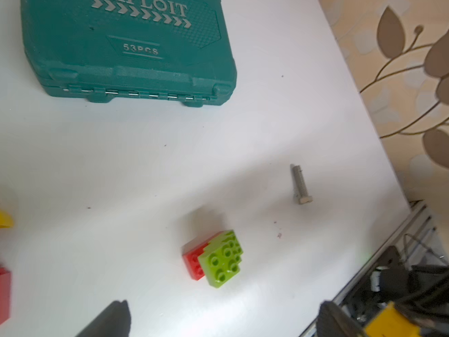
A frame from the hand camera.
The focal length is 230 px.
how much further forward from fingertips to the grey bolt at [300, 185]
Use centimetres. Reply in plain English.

Measured along the approach axis, the fingertips are short of the grey bolt at [300, 185] by 28.8 cm.

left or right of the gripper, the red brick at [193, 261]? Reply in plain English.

With respect to the fingers, the red brick at [193, 261] is located on the left.

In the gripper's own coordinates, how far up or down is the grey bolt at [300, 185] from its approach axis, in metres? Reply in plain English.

For the arm to point straight at the grey bolt at [300, 185], its up/down shift in the tool frame is 0.092 m down.

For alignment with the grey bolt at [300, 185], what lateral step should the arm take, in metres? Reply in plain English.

To be in line with the grey bolt at [300, 185], the fingertips should slide 0.133 m right.

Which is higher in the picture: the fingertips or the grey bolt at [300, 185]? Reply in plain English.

In the picture, the grey bolt at [300, 185] appears higher than the fingertips.

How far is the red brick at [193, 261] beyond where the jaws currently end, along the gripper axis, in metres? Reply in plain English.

The fingertips would draw level with the red brick at [193, 261] after a forward move of 0.141 m.

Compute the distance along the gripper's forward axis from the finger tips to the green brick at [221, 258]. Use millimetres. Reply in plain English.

In the gripper's forward direction, the gap from the tips to the green brick at [221, 258] measures 122 mm.

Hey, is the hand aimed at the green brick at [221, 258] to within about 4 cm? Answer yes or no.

no

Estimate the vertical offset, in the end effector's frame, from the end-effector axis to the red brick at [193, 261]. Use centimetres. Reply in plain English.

The TCP, moving up or down in the gripper's frame to center on the red brick at [193, 261], needs to go 11.1 cm down.

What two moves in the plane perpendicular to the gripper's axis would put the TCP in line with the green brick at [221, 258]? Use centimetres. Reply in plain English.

Aligning the claw with the green brick at [221, 258] in the gripper's own frame takes 0.2 cm left and 8.8 cm down.

